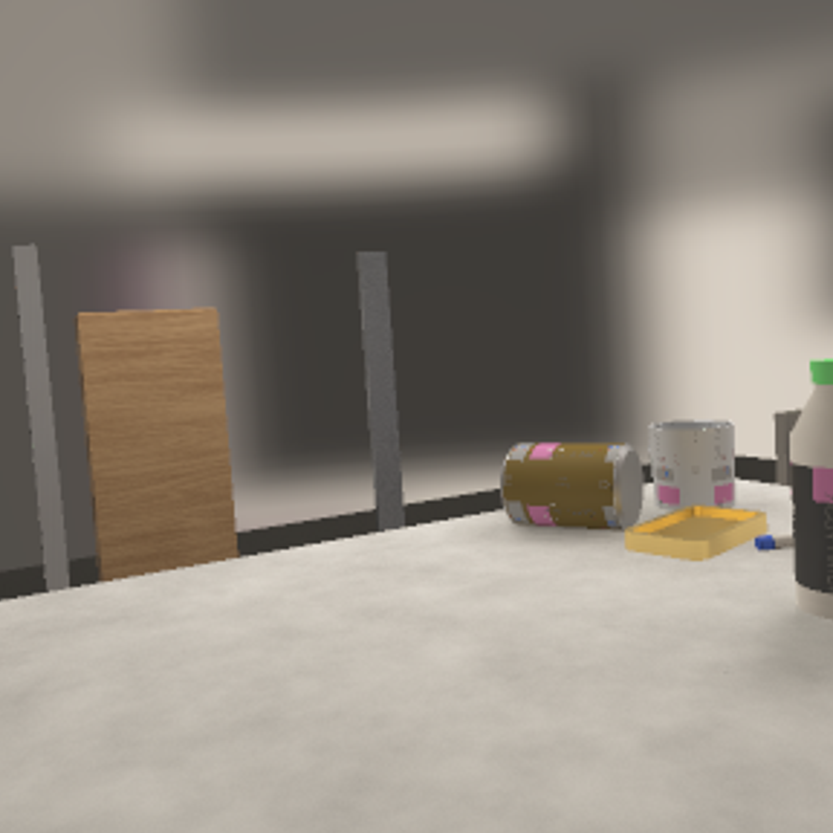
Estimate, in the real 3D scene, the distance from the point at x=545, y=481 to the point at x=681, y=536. 12 centimetres
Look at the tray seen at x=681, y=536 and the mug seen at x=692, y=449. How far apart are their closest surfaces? 4 centimetres
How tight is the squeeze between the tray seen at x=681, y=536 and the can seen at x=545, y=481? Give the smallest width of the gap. 2 centimetres
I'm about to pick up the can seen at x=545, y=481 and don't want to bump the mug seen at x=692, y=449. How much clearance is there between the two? 5 centimetres
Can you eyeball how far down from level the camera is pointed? 5 degrees
